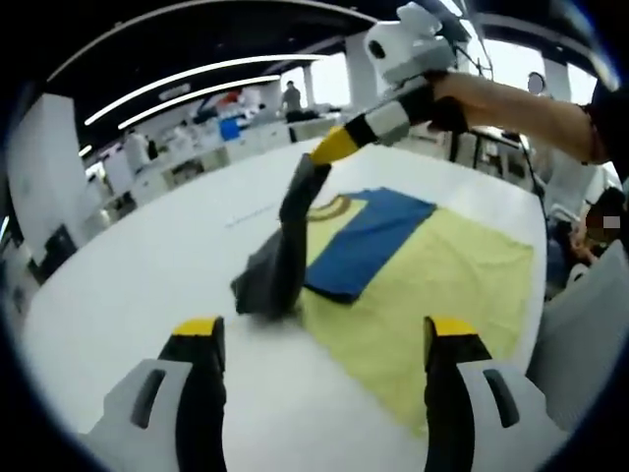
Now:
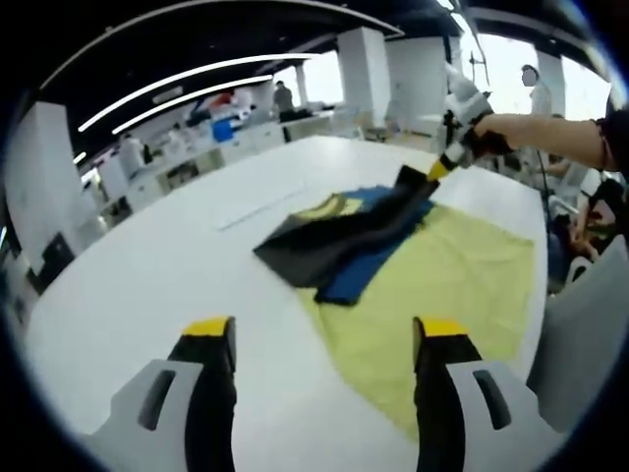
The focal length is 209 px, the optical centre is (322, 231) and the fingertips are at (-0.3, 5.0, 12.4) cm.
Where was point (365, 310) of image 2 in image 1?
[366, 309]
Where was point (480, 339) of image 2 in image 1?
[486, 339]
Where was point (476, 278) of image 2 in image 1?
[476, 280]
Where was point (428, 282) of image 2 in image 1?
[428, 283]
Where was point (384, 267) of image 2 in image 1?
[386, 267]
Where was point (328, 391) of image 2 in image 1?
[329, 387]
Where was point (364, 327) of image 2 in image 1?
[365, 326]
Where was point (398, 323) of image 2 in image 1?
[399, 321]
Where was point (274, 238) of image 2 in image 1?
[279, 236]
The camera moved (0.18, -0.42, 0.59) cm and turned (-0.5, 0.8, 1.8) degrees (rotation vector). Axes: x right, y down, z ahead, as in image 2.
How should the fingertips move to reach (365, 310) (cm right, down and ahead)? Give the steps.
Match in image 1: (366, 309)
Lens distortion: small
With the camera's turn undone = (366, 309) rotated by (0.5, -0.8, -1.8) degrees = (365, 305)
Parallax in y = 305 - 310 = -5 px, too small to triangulate
Estimated depth ≈ 23.1 cm
Right of the camera ≈ 5.1 cm
Down from the camera ≈ 9.3 cm
Offset = (right, down, depth) - fingertips = (5.1, 9.3, 23.1) - (-0.3, 5.0, 12.4) = (5.4, 4.3, 10.7) cm
Between the fingers? no
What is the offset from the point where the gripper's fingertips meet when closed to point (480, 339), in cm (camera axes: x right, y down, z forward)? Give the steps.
Match in image 1: (486, 339)
Lens distortion: too large to triangulate
Estimated depth ≈ 16.0 cm
Right of the camera ≈ 17.8 cm
Down from the camera ≈ 12.2 cm
Offset = (right, down, depth) - fingertips = (17.8, 12.2, 16.0) - (-0.3, 5.0, 12.4) = (18.1, 7.2, 3.6) cm
Between the fingers? no
